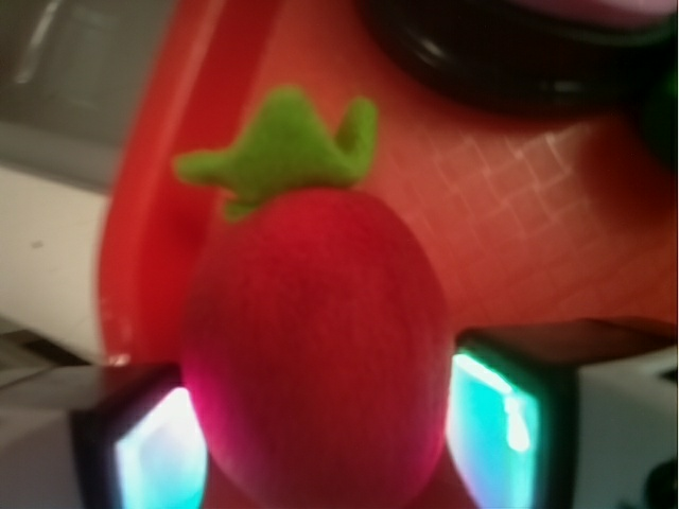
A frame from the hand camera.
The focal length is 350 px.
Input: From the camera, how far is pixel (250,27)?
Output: Approximately 8.3 centimetres.
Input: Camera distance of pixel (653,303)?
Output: It's about 7.3 centimetres away.
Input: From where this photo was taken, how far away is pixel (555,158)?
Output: 7.7 centimetres or so.
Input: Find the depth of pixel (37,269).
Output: Close to 9.3 centimetres.
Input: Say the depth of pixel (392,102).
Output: Depth: 8.3 centimetres.
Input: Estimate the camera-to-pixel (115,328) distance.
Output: Somewhere near 7.5 centimetres.
